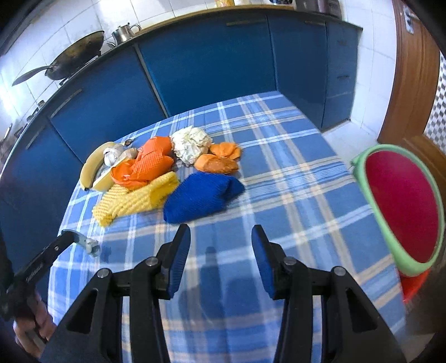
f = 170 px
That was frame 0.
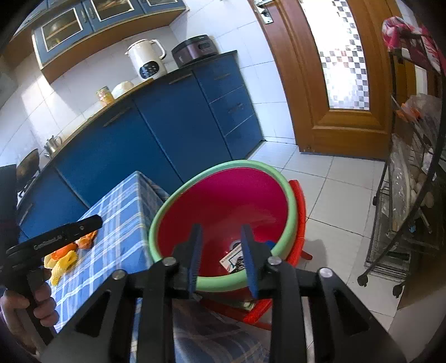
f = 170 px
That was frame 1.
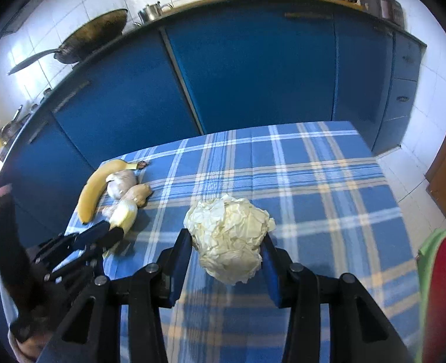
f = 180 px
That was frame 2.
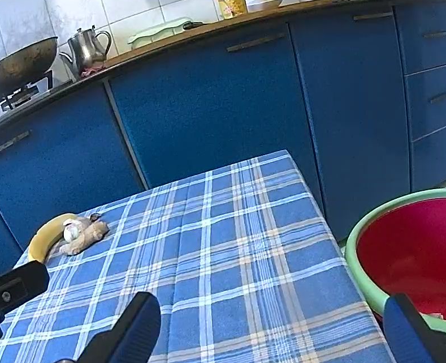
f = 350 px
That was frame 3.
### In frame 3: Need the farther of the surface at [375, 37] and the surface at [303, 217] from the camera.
the surface at [375, 37]

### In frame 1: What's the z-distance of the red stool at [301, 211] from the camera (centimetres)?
23.2 centimetres

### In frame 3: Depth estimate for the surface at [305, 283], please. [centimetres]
32.6 centimetres

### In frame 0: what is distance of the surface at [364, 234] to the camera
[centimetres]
13.1 centimetres

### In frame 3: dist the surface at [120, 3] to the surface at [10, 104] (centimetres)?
53.9 centimetres

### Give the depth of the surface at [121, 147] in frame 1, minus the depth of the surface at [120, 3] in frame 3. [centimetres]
-45.3 centimetres

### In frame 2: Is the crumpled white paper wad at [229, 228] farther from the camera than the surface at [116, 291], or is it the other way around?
the crumpled white paper wad at [229, 228]

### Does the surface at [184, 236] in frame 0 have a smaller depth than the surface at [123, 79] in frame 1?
yes

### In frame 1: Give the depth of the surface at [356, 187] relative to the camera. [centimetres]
72.0 centimetres

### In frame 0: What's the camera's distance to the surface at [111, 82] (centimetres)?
37.4 centimetres

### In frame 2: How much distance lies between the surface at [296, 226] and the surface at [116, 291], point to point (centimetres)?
16.1 centimetres

